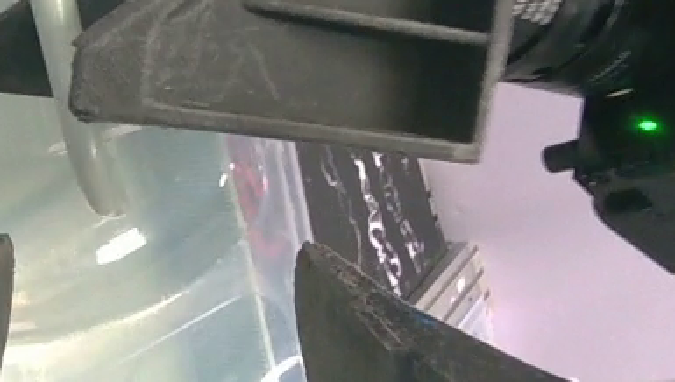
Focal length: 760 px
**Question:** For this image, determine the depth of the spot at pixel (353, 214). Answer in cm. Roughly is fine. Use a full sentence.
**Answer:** The distance from the camera to the spot at pixel (353, 214) is 73 cm.

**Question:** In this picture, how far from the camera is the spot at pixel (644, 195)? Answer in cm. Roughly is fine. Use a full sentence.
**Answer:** The estimated depth of the spot at pixel (644, 195) from the camera is 26 cm.

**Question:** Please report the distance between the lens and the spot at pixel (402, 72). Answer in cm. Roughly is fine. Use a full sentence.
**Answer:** Looking through the camera, the spot at pixel (402, 72) is about 16 cm away.

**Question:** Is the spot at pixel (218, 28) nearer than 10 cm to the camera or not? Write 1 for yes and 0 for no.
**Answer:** 0

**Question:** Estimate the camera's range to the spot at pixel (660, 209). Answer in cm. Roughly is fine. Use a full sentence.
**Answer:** The camera is separated from the spot at pixel (660, 209) by 26 cm.

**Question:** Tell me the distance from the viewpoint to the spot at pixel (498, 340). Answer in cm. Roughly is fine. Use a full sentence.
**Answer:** The scene depth at the spot at pixel (498, 340) is 98 cm.

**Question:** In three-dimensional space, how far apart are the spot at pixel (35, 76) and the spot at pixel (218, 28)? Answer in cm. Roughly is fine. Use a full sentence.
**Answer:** A straight line from the spot at pixel (35, 76) to the spot at pixel (218, 28) would be 6 cm long.

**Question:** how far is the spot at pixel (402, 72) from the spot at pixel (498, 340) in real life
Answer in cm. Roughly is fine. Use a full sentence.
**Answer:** Measured in 3D, the distance from the spot at pixel (498, 340) to the spot at pixel (402, 72) is 87 cm.

